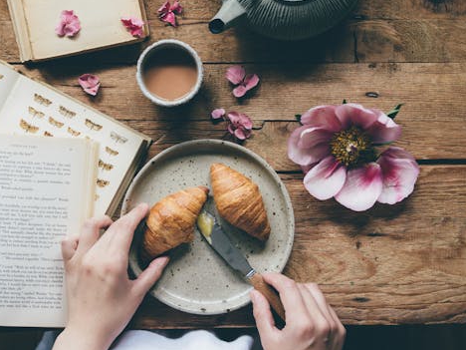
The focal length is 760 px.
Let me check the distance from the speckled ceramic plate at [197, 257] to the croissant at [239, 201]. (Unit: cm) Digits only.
9

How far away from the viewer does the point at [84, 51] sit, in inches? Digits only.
35

